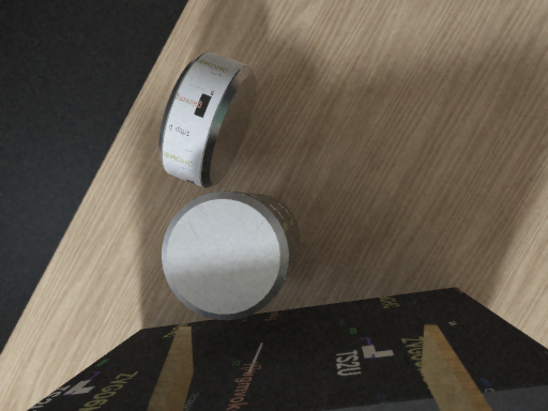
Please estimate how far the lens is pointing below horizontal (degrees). 84 deg.
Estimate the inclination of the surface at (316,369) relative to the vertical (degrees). 0 deg.
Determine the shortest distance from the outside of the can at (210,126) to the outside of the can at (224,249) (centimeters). 1.1 centimetres.
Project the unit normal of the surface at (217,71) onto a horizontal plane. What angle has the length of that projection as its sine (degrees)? 41 deg.
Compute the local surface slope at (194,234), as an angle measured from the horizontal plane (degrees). 0 deg.
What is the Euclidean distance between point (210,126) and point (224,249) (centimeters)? 7.9 centimetres.
